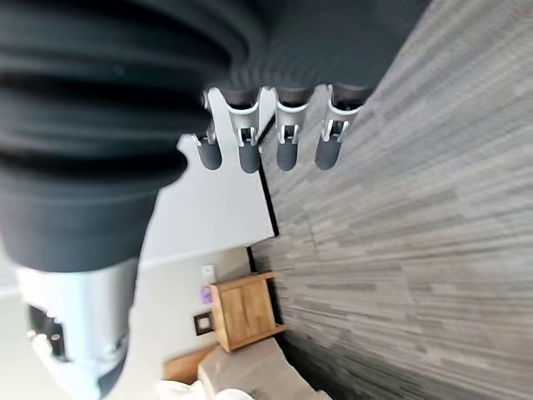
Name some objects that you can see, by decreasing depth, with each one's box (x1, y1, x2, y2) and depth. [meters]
- white wall outlet: [202, 265, 216, 287]; 1.761 m
- dark picture frame: [193, 311, 214, 336]; 1.665 m
- wooden nightstand: [210, 272, 285, 352]; 1.514 m

